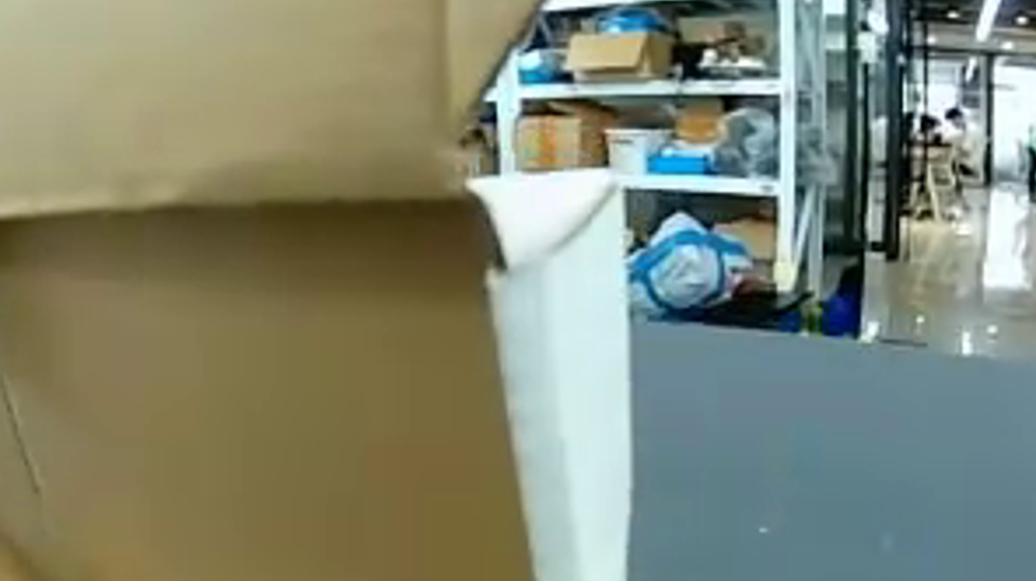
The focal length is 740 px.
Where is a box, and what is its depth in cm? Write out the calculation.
Location: (600, 50)
Endpoints: (568, 56), (670, 56)
Size in pixels = 670 − 568 = 102 px
Real size ≈ 38.2 cm
Depth = focal length × real size / size in pixels = 740 × 38.2 / 102 = 277.1 cm
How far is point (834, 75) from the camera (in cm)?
274.0
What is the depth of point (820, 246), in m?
2.782
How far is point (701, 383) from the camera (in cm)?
46.9
